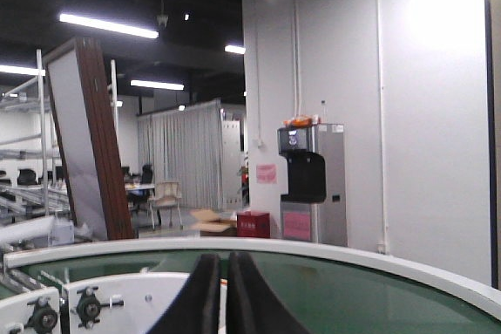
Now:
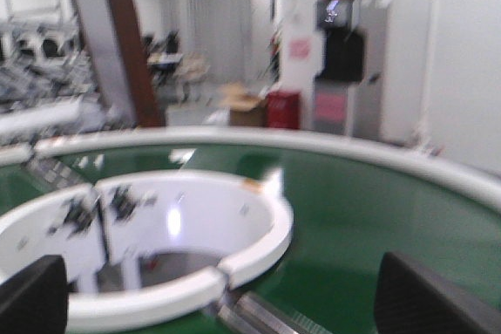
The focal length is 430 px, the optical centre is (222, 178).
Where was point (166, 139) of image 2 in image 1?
[138, 246]
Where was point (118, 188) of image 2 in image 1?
[86, 288]
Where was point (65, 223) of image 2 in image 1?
[29, 325]
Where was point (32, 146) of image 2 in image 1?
[1, 257]
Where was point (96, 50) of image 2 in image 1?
[73, 170]
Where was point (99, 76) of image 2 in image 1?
[74, 195]
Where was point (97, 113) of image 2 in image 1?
[69, 230]
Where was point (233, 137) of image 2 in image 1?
[204, 241]
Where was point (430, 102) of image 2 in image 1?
[392, 218]
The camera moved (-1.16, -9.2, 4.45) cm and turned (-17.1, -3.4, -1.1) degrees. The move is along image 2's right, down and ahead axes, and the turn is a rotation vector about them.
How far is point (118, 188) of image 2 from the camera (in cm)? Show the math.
Match in image 1: (86, 288)
Lens distortion: small
With the camera's turn undone = (86, 288) rotated by (17.1, 3.4, 1.1) degrees = (116, 154)
Disparity in y = 154 - 188 = -34 px
Pixels from centre = 154 - 178 = -24 px
Depth = (focal length * move down - pixels from centre * move ahead) / disparity = (430 * (-9.2) - (-24) * 4.45) / (-34) = (-3956 - (-106.8)) / (-34) = -3849.2 / (-34) = 113.2 cm
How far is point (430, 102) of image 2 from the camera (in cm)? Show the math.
Match in image 1: (392, 218)
Lens distortion: small
With the camera's turn undone = (392, 218) rotated by (17.1, 3.4, 1.1) degrees = (426, 91)
Disparity in y = 91 - 102 = -11 px
Pixels from centre = 91 - 178 = -87 px
Depth = (focal length * move down - pixels from centre * move ahead) / disparity = (430 * (-9.2) - (-87) * 4.45) / (-11) = (-3956 - (-387.15)) / (-11) = -3568.85 / (-11) = 324.4 cm
